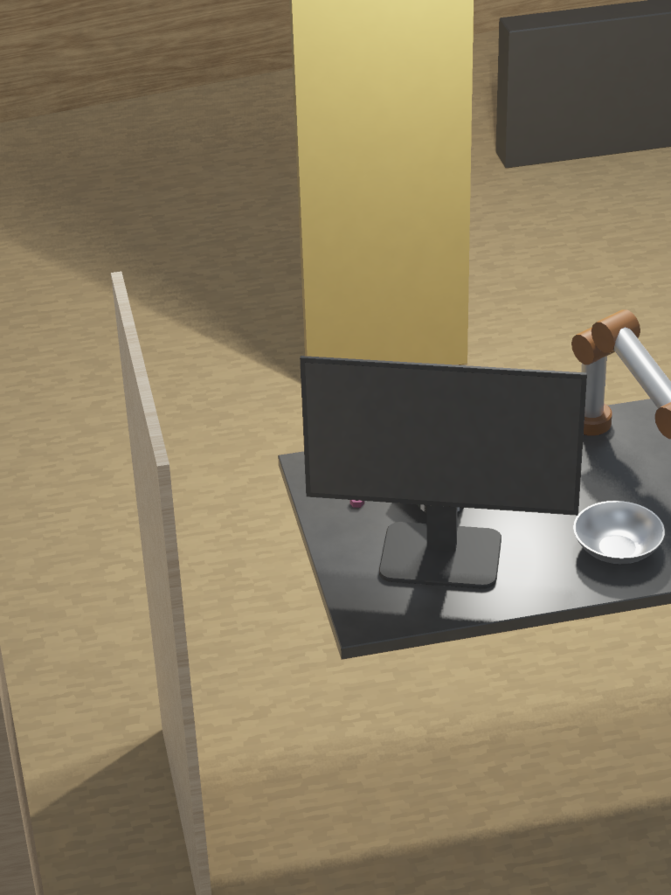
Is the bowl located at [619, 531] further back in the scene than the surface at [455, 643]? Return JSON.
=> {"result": false}
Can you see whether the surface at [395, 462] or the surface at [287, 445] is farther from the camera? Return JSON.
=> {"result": "surface at [287, 445]"}
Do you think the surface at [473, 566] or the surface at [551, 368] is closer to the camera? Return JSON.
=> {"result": "surface at [473, 566]"}
